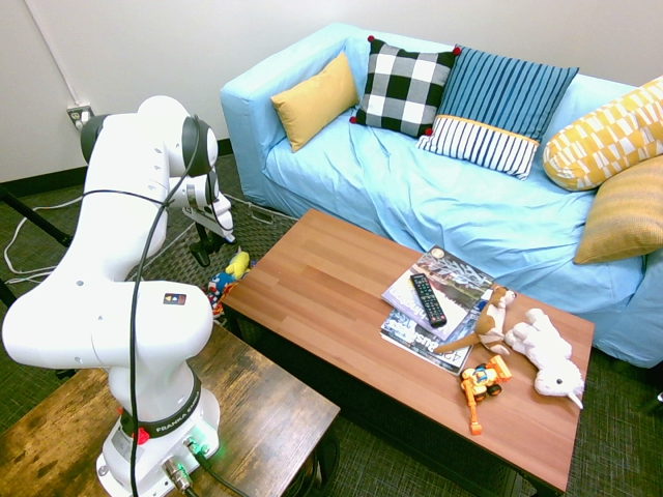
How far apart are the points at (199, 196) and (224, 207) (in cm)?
12.9
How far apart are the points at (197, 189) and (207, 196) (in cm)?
3.0
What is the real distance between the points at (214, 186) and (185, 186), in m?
0.073
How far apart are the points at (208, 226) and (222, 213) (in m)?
0.082
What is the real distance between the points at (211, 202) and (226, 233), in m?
0.152
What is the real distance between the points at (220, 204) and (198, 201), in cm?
11.8
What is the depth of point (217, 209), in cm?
121.5
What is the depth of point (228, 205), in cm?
124.2
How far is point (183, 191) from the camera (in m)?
1.096
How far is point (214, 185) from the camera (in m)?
1.124
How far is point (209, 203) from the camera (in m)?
1.130
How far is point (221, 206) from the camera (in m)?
1.226
